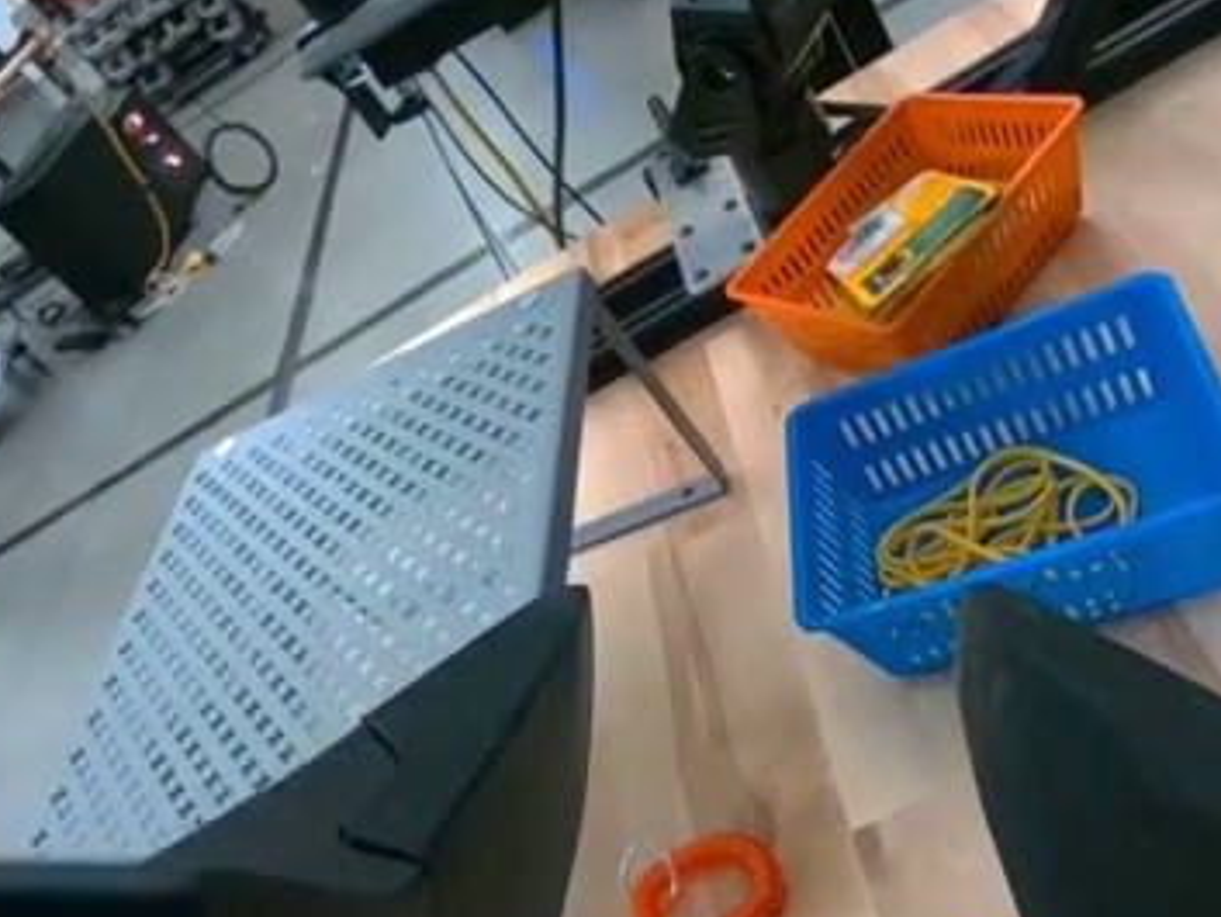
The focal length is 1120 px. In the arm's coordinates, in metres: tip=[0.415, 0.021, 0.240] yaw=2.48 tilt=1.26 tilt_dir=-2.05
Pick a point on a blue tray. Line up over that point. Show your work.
Blue tray: at (1087, 565)
Spot straight below the gripper: below the image
Offset right in the image ≈ 0.013 m
Offset up in the image ≈ 0.169 m
Image right, in the arm's axes = (cos(yaw), sin(yaw)) = (cos(2.48), sin(2.48)) = (-0.789, 0.614)
Image up, in the arm's axes = (-sin(yaw), cos(yaw)) = (-0.614, -0.789)
Move = offset right × image right + offset up × image up = 0.013 × (-0.789, 0.614) + 0.169 × (-0.614, -0.789) = (-0.114, -0.125) m
New position = tip + move = (0.415, 0.021) + (-0.114, -0.125) = (0.301, -0.104) m
Distance to move = √((-0.114)² + (-0.125)²) = 0.169 m
Lined up already (within 0.02 m)? 0.169 ≥ 0.02, so no
